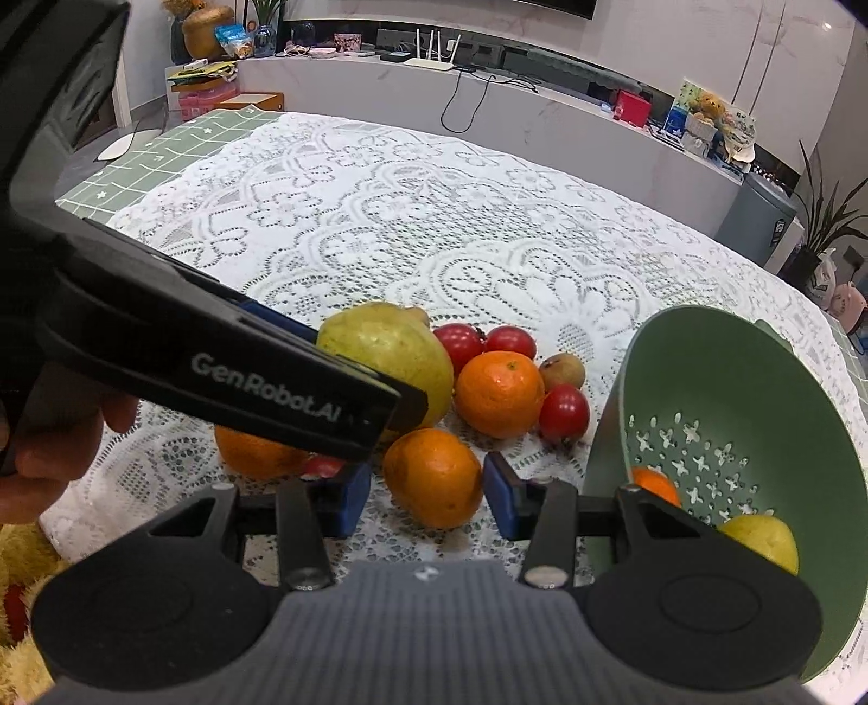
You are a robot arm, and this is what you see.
Tapping the green colander on its left side as the camera sees it: will that move the green colander away from the orange @ (432,475)? yes
For a person standing where the camera is and facing the same way, which hand, right or left, is farther from the grey bin @ (760,213)? left
If you sort the orange @ (432,475) and the green colander by negative x ascending, which is at index 0, the green colander or the orange @ (432,475)? the green colander
Would panning the wrist camera slightly right bring the grey bin @ (760,213) nearer the image centre? yes
Would the green colander lead if the orange @ (432,475) and the green colander got reeled in toward the camera together? no
